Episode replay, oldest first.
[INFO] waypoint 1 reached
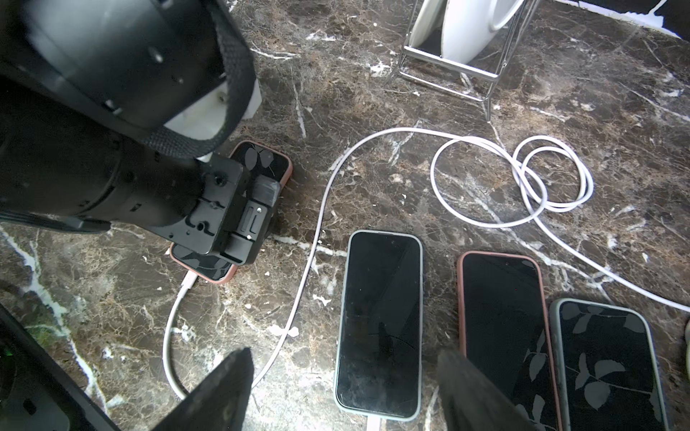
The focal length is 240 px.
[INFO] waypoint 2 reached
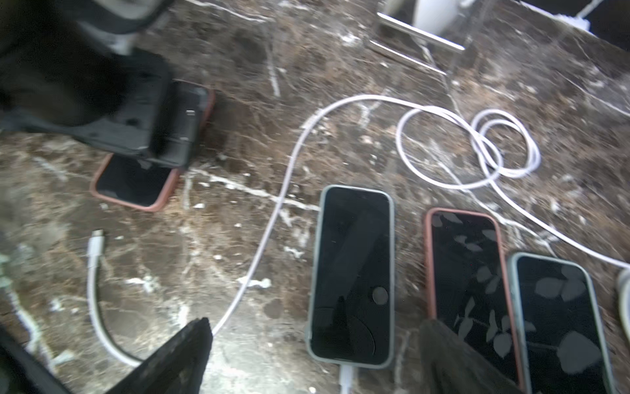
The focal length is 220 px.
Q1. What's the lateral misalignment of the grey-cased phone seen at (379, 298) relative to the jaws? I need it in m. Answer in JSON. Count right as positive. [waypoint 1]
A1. {"right_m": 0.034}

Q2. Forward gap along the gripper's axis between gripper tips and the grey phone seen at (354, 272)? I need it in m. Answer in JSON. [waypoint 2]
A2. {"result_m": 0.093}

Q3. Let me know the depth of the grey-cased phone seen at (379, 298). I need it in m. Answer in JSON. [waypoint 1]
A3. {"result_m": 0.227}

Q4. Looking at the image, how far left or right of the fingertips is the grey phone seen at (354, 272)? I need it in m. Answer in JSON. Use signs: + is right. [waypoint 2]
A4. {"right_m": 0.038}

